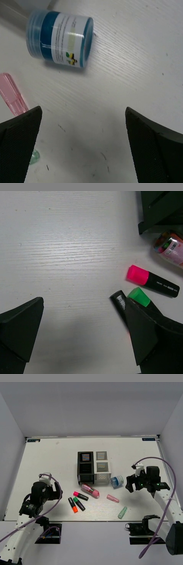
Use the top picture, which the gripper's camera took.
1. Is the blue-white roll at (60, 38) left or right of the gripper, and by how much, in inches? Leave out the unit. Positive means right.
-1.0
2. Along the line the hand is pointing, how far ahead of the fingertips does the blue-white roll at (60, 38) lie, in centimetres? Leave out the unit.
7.1
